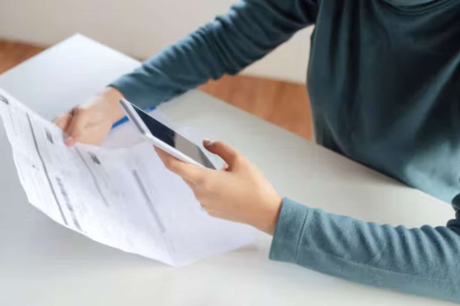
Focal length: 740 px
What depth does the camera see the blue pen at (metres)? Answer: 0.93
